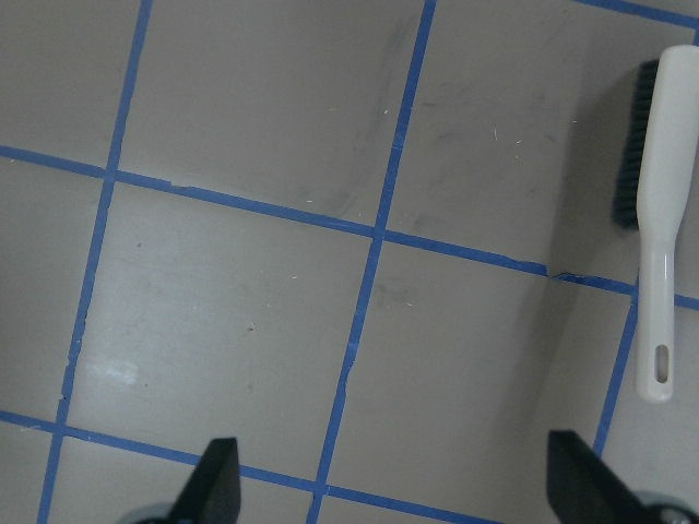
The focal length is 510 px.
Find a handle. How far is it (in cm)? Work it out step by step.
Location: (653, 348)
Opposite edges: (654, 402), (658, 241)
Size in the image = √((658 − 654)² + (402 − 241)²) = 161 px
Actual size ≈ 12.1 cm
Depth = focal length × actual size / size in the image = 510 × 12.1 / 161 = 38.3 cm
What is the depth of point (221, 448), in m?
0.138
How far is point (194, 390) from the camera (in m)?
0.460
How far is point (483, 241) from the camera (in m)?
0.449
